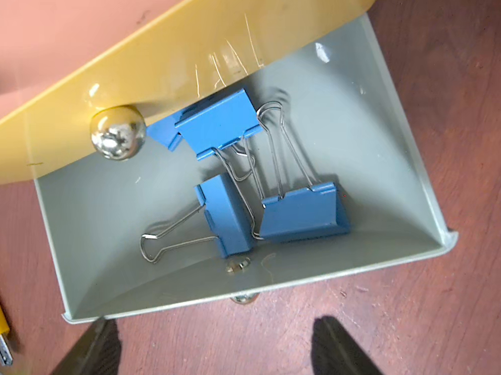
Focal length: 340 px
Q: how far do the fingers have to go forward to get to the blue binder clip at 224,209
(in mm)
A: 127 millimeters.
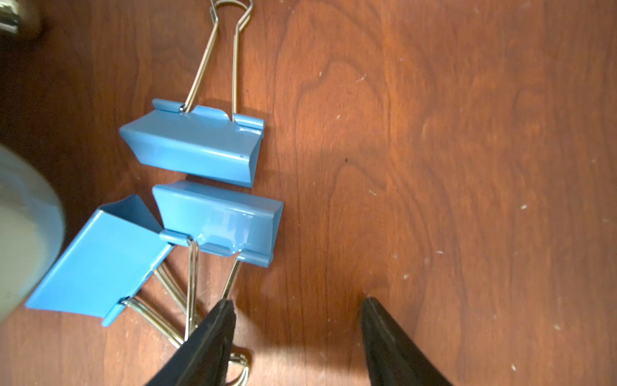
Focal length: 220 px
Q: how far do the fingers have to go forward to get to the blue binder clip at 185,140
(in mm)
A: 21 millimeters.
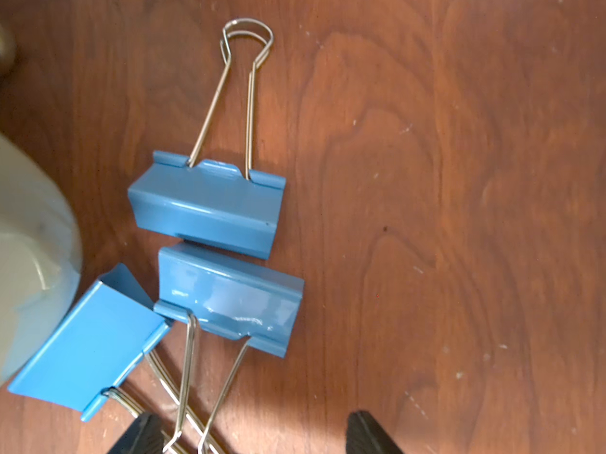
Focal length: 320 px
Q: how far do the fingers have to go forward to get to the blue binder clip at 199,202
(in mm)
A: 43 millimeters.
